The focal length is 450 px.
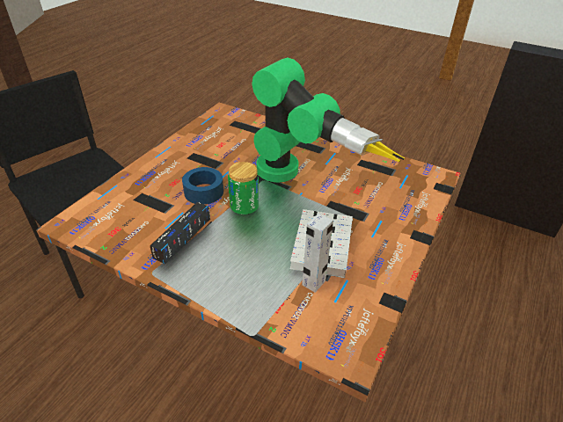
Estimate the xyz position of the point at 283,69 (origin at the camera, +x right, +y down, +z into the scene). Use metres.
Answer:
(0.006, -0.360, 1.141)

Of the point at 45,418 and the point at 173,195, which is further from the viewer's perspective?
the point at 45,418

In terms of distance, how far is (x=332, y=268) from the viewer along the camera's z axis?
3.409 feet

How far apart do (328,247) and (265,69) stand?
49.0 cm

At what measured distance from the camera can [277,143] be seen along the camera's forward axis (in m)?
1.231

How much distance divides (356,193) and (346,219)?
154 millimetres

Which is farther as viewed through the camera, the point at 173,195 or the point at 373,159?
the point at 373,159

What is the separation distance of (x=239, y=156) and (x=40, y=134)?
108.3 cm

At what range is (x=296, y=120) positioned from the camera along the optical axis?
1142 millimetres

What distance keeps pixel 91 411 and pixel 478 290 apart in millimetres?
1771

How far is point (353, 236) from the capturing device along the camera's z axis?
3.793ft

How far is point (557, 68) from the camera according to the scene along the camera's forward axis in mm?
1984

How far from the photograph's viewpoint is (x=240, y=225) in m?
1.179

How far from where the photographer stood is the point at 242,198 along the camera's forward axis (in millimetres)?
1168

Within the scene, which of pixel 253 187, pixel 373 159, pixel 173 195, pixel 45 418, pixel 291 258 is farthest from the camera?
pixel 45 418

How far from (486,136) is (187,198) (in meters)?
1.731

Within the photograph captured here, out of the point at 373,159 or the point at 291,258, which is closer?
the point at 291,258

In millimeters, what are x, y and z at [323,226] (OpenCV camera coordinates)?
(84, 31, 901)

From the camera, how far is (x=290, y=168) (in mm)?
1320

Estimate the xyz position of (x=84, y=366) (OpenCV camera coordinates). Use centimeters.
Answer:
(-80.0, 62.9, 181.3)

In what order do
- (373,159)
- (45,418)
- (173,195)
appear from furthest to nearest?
(45,418) → (373,159) → (173,195)

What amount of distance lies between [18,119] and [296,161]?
4.202ft

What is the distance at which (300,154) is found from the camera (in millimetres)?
1442
